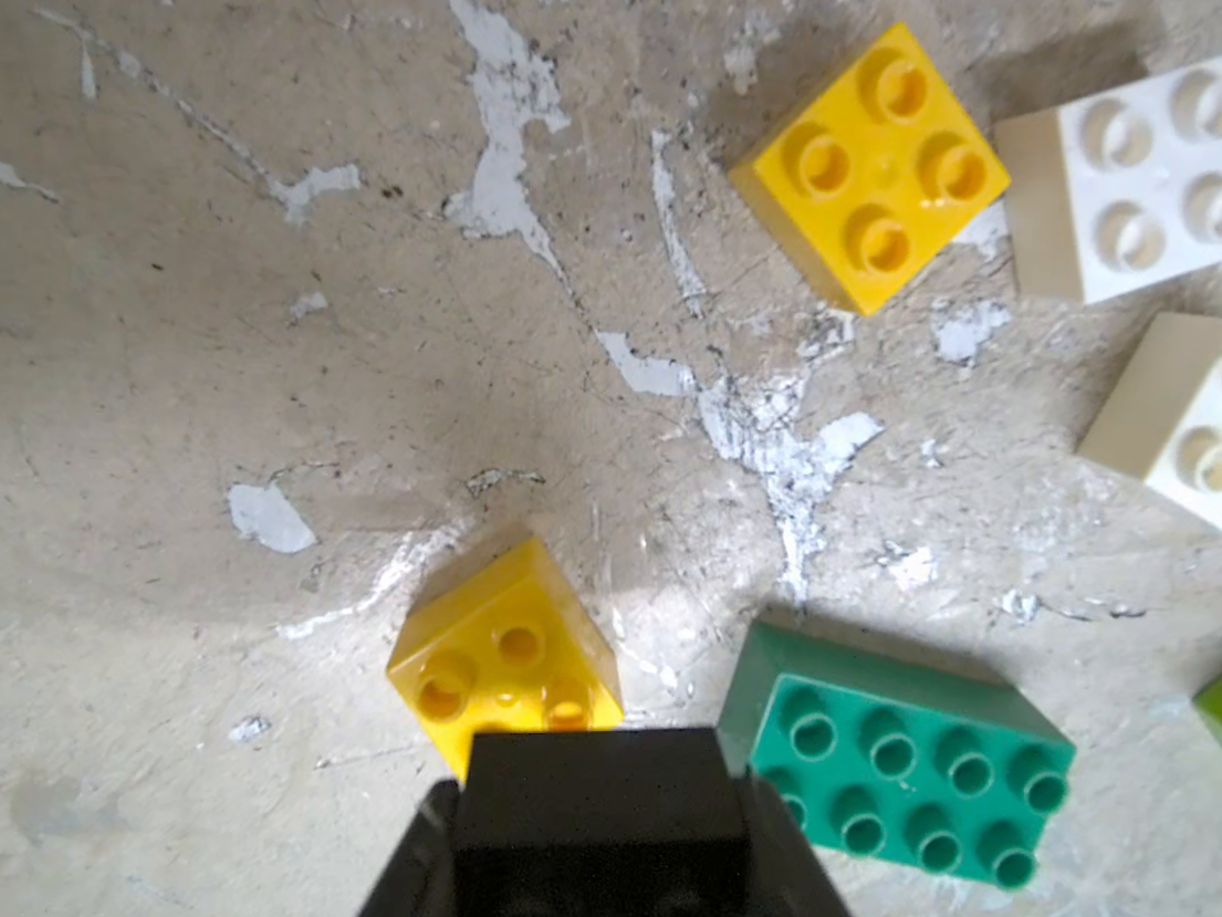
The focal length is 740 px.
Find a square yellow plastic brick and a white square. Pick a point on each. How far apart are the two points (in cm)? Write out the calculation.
Square yellow plastic brick: at (864, 187), depth ≈ 12.2 cm
White square: at (1129, 169), depth ≈ 12.2 cm
Offset across the image ≈ 4.3 cm
Depth offset = 12.2 − 12.2 = 0.0 cm
Straight-line distance = √(offset across the image² + depth offset²) = √(4.3² + 0.0²) = 4.3 cm
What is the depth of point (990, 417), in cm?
15.3
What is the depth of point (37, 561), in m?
0.14
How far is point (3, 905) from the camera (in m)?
0.16
